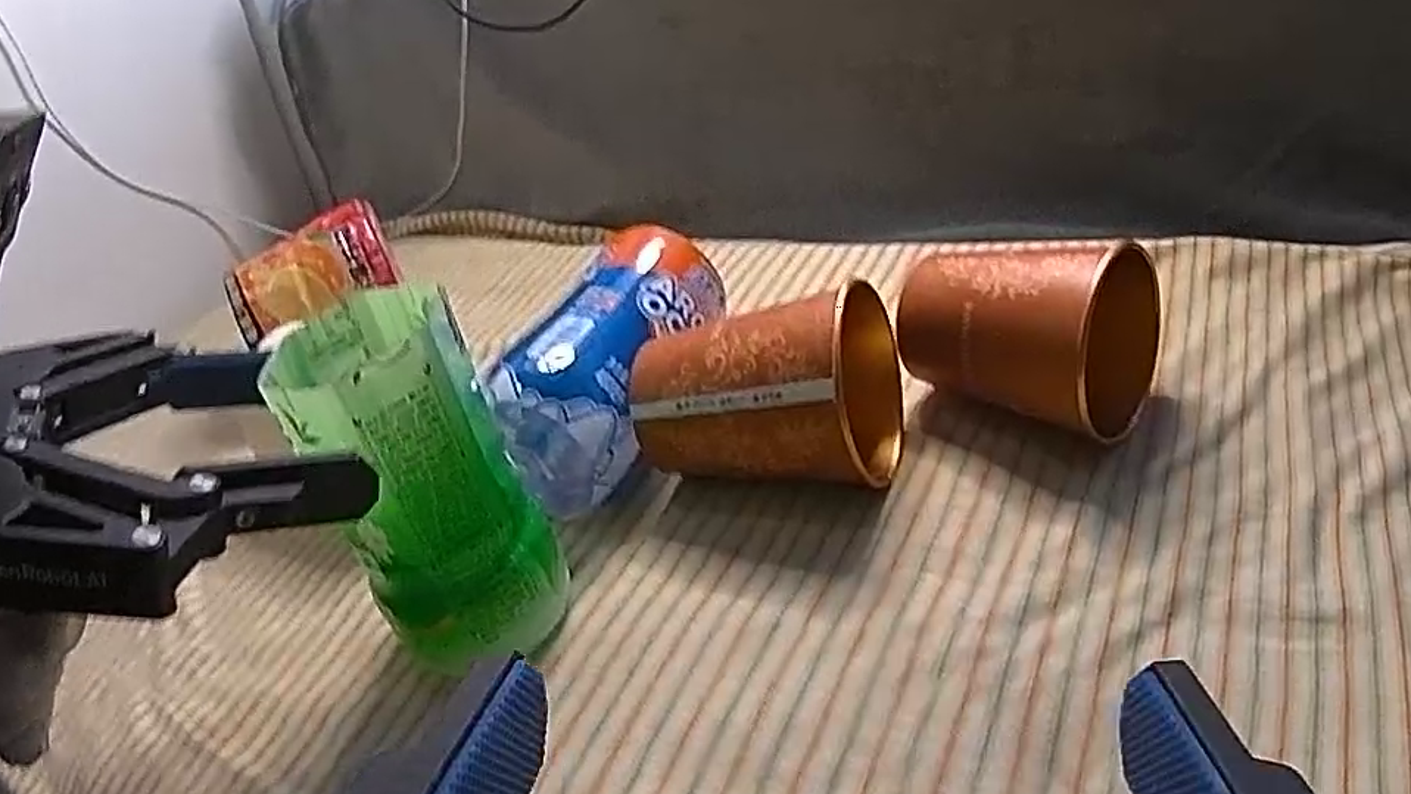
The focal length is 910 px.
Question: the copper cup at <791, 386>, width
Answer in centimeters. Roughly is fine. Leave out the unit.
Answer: 6

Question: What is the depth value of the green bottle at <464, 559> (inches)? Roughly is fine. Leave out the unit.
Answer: 10

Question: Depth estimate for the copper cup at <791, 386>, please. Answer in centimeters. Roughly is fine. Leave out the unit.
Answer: 29

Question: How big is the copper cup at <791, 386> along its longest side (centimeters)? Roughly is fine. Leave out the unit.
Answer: 10

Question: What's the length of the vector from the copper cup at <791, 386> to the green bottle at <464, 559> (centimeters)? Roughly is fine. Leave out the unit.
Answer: 12

